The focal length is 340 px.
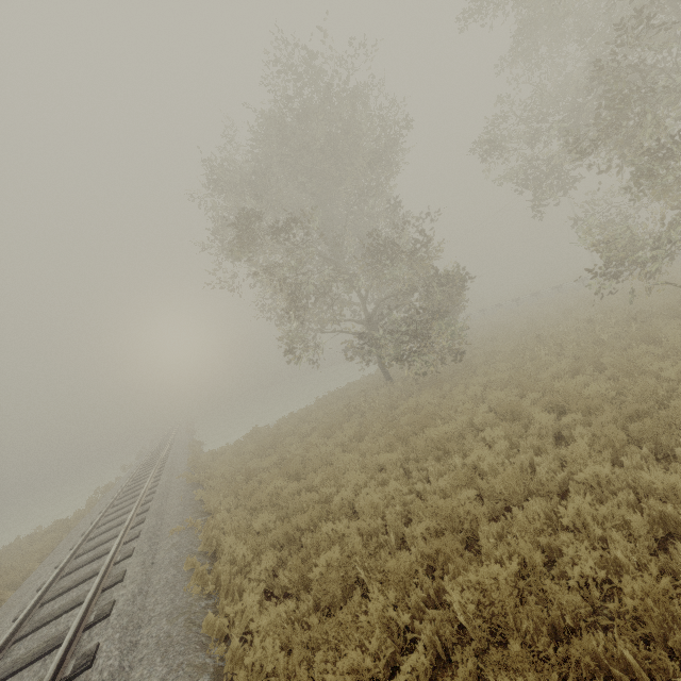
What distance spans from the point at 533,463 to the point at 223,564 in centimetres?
689

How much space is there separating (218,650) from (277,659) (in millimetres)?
1120

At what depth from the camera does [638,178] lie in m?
9.32

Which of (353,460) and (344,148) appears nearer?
(353,460)

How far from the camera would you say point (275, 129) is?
52.7ft

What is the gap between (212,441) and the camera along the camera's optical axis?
33.2m

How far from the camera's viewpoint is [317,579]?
231 inches

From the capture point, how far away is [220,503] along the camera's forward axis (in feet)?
40.0

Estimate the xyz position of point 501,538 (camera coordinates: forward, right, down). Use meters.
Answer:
(4.88, 2.31, 2.84)

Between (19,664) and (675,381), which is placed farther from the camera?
(675,381)

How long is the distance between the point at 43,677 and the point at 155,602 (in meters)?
1.66

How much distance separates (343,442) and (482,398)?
527 centimetres

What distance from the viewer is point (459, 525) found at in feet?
19.0

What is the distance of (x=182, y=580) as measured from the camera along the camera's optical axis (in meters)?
6.98

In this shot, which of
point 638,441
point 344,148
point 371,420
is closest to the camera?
point 638,441

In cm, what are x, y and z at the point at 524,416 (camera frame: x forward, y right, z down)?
(870, 469, 194)

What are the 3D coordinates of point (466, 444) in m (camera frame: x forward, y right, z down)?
(8.12, 3.01, 2.48)

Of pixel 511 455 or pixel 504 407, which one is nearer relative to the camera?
pixel 511 455

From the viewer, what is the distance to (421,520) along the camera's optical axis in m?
5.73

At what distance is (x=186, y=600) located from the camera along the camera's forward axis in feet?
20.4

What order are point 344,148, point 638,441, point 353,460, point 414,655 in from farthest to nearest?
1. point 344,148
2. point 353,460
3. point 638,441
4. point 414,655

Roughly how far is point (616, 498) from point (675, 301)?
12.0m
